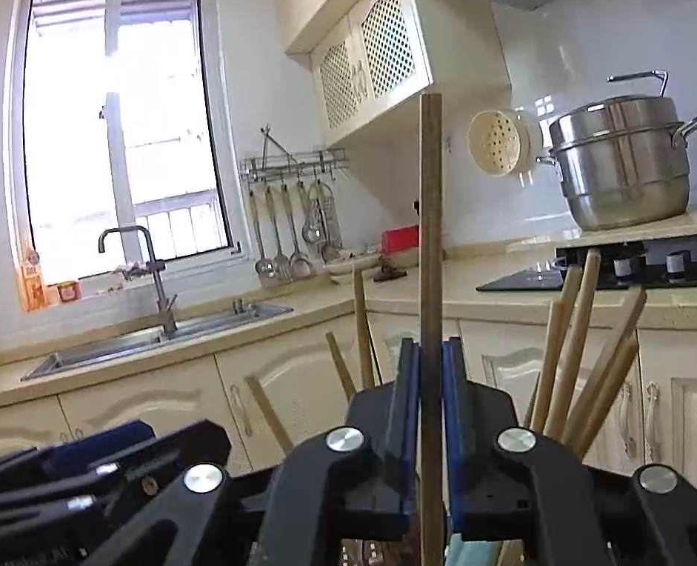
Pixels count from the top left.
<question>What's the camera depth reading for the point at (231, 272) in cm? Round it. Digits only.</question>
<answer>172</answer>
<question>How far does the point at (469, 400) lie from the point of view of this shot in cm? Round it. Digits only.</question>
<answer>10</answer>
<question>What's the distance from my viewpoint to the point at (44, 335) in cm? Round it. Digits only.</question>
<answer>138</answer>
